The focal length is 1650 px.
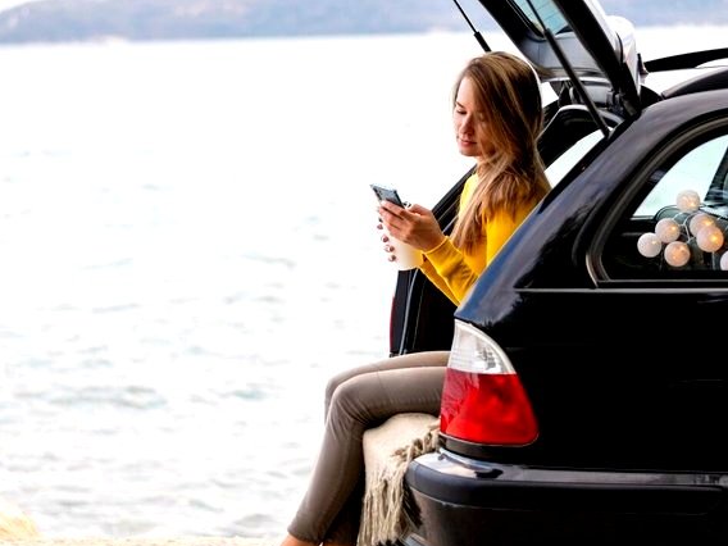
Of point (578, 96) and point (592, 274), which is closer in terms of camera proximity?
point (592, 274)

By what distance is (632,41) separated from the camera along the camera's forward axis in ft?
11.9

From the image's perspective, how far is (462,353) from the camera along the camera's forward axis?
3.44 meters

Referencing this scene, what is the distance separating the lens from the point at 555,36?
3919 millimetres

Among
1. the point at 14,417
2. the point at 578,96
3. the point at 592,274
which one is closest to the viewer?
the point at 592,274

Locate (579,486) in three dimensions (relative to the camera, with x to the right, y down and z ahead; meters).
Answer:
(0.43, 0.43, 3.32)

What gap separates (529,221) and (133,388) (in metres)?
15.8

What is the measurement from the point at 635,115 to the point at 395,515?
1.01 metres

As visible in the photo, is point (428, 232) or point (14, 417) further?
point (14, 417)

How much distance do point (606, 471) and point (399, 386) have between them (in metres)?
0.78

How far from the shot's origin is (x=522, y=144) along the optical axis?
154 inches

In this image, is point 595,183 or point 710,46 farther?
point 710,46

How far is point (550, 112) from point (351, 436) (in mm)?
1110

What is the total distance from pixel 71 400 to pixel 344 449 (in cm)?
1478

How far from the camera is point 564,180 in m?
3.45

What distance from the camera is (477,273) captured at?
3.92 metres

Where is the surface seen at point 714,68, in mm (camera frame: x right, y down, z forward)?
(760, -444, 3604)

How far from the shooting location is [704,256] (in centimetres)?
355

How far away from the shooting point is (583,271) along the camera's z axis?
11.0 feet

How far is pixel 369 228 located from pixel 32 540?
96.5 feet

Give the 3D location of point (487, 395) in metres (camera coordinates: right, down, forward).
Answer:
(0.25, 0.25, 3.37)

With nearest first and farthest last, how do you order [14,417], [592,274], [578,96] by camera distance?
1. [592,274]
2. [578,96]
3. [14,417]

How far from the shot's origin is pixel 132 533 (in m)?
12.2
